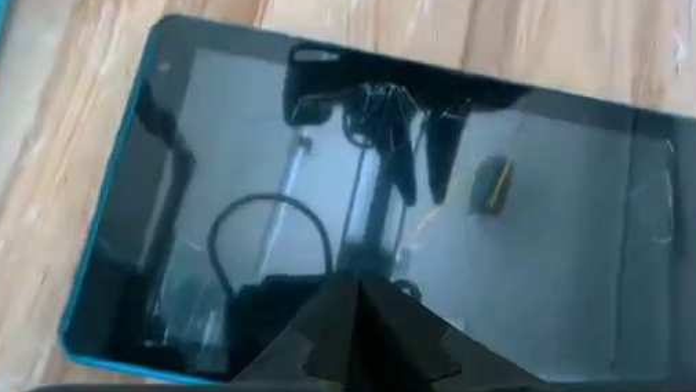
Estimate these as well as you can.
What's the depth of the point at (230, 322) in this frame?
about 12.4 centimeters
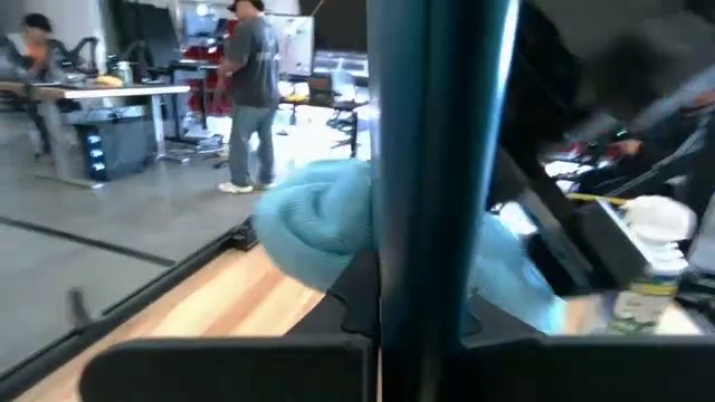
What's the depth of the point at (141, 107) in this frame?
about 401.2 centimeters
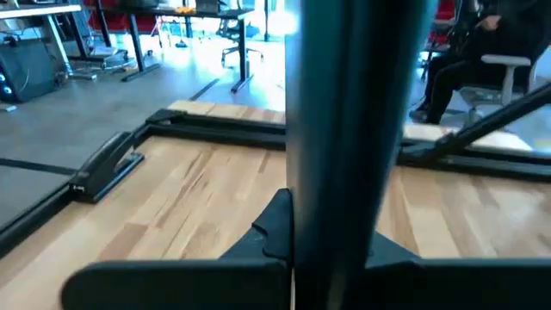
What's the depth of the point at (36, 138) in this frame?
about 244.8 centimeters
